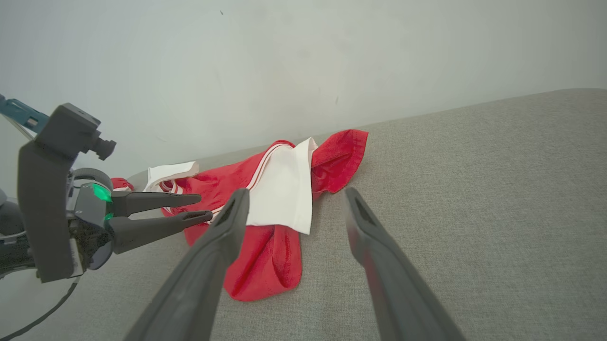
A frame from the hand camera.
Depth-wise, which is further back, pixel (x=324, y=243) or pixel (x=175, y=98)? Tell me briefly. Probably pixel (x=175, y=98).
Distance from pixel (x=420, y=209) to pixel (x=78, y=319)? Tell me briefly. roughly 42.9 centimetres
Measure how far pixel (x=175, y=98) and pixel (x=271, y=59) are from each other. Tell me briefly. Just about 29.6 centimetres.
Which of pixel (x=475, y=218) or pixel (x=271, y=59) is the shorter distance from the camera? Tell me briefly. The nearer one is pixel (x=475, y=218).
Answer this for the image: pixel (x=78, y=319) closer to the camera than pixel (x=420, y=209)? (yes/no) No
What's the range from the camera to pixel (x=527, y=210)? Tell me briefly. 19.8 centimetres or so.
